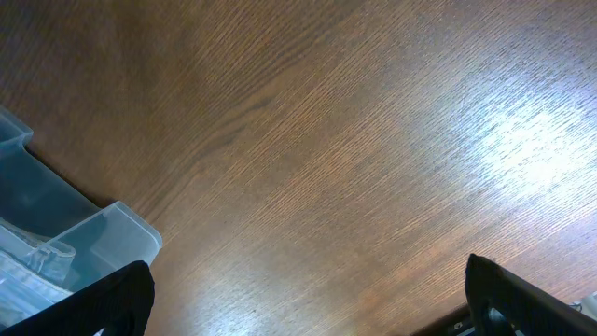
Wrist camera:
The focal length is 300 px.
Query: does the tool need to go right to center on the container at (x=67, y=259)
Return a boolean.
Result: false
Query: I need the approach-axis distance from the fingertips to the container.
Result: ~13.1 cm
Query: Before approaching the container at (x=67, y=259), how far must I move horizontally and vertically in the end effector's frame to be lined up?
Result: 20.0 cm to the left / 11.1 cm down
